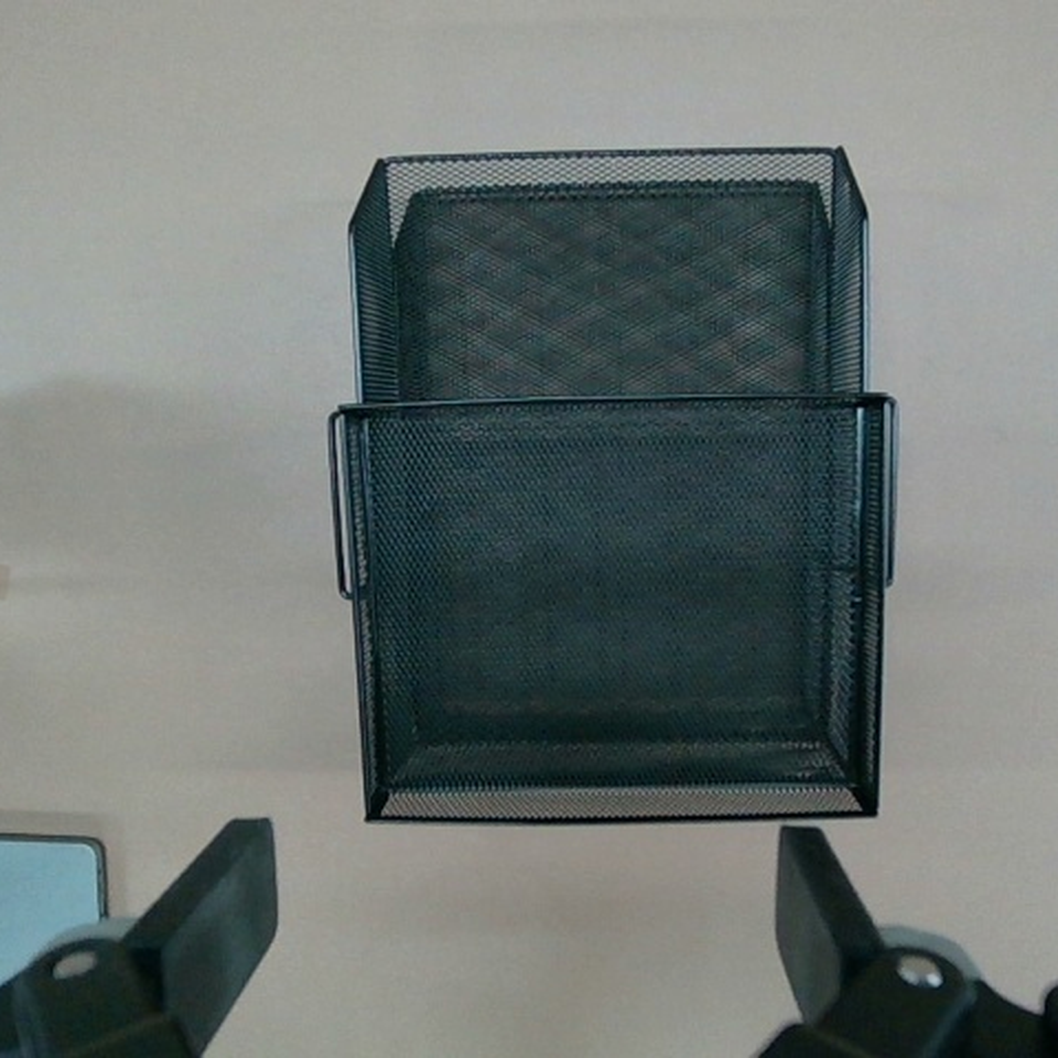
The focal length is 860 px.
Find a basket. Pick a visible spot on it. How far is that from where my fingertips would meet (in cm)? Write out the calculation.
Where the fingertips would meet: at (533, 843), depth: about 16.4 cm
Basket: at (611, 457), depth: about 53.5 cm
Forward = object depth - fingertip depth = 53.5 - 16.4 = 37.1 cm
Right of the fingertips: about 2.4 cm
Down from the fingertips: about -10.7 cm
Distance = sqrt(forward^2 + right^2 + down^2) = sqrt(37.1^2 + 2.4^2 + (-10.7)^2) = 38.7 cm
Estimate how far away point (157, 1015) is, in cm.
10.3
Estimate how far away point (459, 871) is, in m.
0.571
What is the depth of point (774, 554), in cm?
53.9
